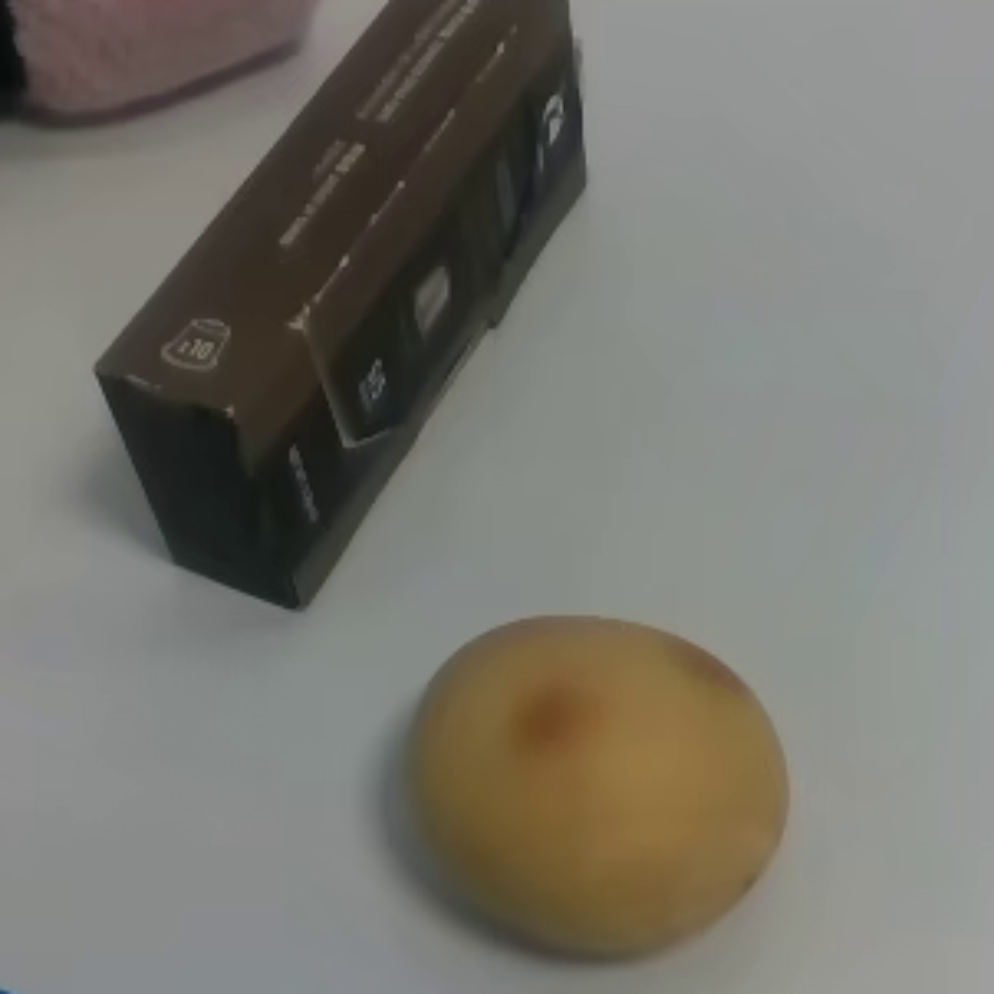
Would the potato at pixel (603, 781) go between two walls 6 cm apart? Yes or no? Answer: No
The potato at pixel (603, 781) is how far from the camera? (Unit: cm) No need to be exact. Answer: 36
